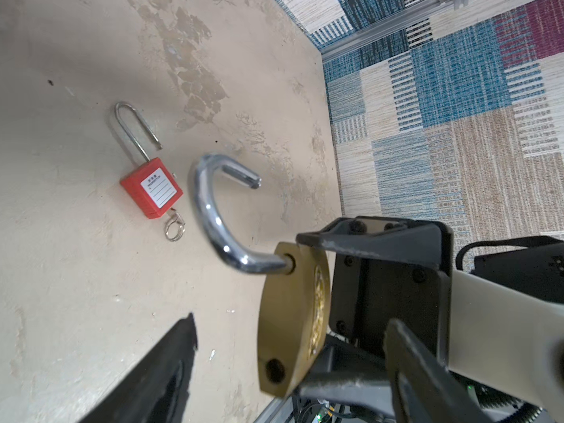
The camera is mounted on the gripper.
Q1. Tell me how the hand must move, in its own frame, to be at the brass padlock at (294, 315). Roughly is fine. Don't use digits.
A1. right two millimetres, then up seven millimetres, then forward three millimetres

